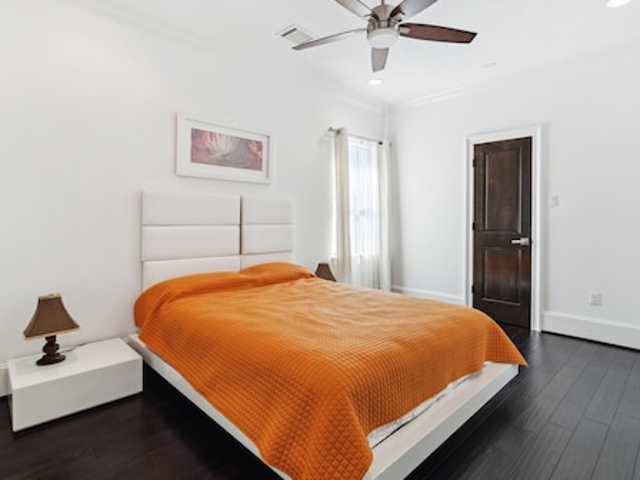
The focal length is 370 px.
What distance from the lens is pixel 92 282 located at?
8.77 ft

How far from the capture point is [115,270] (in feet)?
9.10

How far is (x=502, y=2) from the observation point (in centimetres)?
262

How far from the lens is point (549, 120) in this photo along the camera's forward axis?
379cm

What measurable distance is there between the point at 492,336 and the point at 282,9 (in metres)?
2.75

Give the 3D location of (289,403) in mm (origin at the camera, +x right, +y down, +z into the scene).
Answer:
(-123, 641, 1485)

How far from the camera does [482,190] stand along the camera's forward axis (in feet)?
14.1

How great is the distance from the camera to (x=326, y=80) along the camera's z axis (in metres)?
4.19

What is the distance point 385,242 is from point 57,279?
3.59 meters

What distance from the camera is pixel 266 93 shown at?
3690 millimetres

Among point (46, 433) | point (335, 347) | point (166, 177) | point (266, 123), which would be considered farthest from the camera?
point (266, 123)

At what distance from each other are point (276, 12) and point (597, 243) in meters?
3.55

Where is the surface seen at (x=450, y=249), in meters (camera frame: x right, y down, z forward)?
(1.62, 0.10, 4.62)

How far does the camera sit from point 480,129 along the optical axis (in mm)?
4279

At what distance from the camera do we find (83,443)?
193cm

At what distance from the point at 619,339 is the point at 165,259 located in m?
4.05

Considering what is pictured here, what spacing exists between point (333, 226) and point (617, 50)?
3.18m

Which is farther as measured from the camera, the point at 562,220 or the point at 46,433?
the point at 562,220

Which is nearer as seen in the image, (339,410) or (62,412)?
(339,410)

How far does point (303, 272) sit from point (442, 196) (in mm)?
2205

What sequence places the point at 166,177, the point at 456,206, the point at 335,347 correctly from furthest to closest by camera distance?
the point at 456,206 → the point at 166,177 → the point at 335,347

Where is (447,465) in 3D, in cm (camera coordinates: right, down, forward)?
(60, 105, 180)
